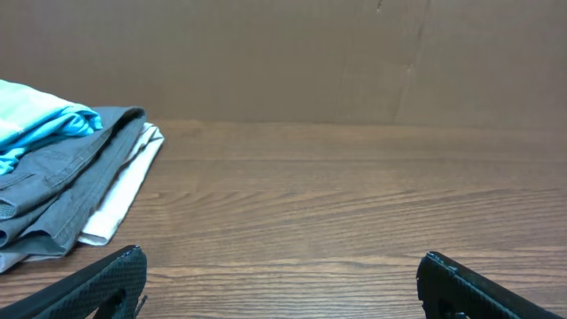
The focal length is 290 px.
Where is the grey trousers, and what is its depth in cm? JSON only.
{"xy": [51, 194], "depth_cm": 27.7}
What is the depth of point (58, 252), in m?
0.26
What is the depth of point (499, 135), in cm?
66.5
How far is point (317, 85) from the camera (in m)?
0.59
